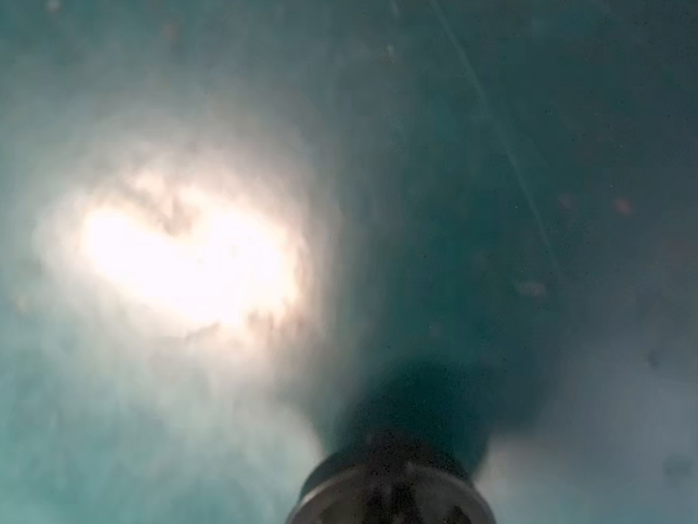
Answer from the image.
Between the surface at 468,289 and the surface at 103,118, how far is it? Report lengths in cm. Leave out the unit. 6.4
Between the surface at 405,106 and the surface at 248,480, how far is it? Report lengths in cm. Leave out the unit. 7.6
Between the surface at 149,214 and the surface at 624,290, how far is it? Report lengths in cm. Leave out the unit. 8.0
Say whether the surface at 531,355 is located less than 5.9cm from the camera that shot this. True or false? False
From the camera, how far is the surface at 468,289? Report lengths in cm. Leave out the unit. 9.0
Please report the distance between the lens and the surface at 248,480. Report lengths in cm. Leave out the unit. 11.2
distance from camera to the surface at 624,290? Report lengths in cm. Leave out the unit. 8.7
